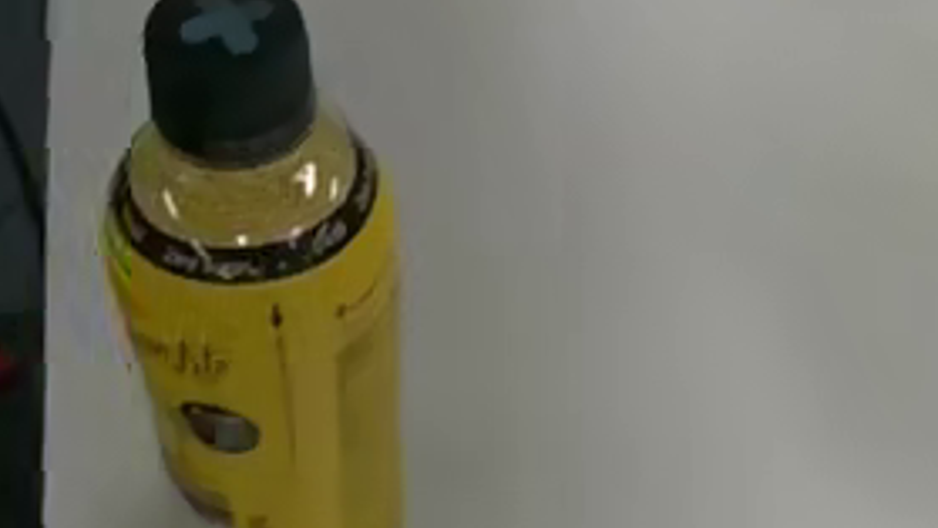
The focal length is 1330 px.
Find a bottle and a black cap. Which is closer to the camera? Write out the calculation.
Bottle: pixel (253, 267), depth ≈ 26.0 cm
Black cap: pixel (223, 72), depth ≈ 23.5 cm
Comparison: 23.5 < 26.0
Answer: black cap
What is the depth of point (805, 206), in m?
0.50
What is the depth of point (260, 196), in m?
0.26
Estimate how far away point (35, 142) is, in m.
1.48
